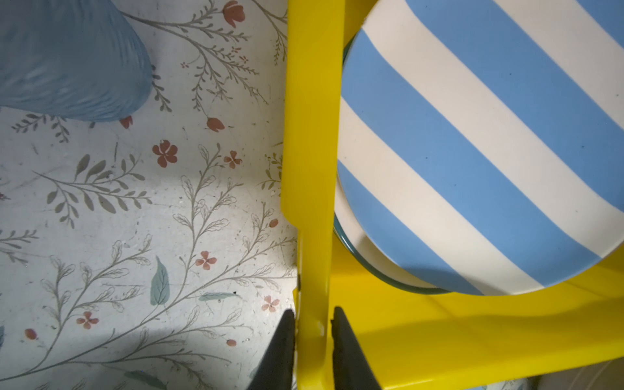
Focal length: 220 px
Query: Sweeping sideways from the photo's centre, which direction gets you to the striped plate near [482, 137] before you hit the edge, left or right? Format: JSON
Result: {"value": "right"}
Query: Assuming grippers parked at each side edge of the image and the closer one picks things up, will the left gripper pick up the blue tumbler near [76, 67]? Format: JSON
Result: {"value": "yes"}
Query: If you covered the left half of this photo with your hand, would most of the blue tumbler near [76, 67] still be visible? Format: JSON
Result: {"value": "no"}
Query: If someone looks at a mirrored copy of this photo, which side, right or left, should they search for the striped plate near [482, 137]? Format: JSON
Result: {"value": "left"}
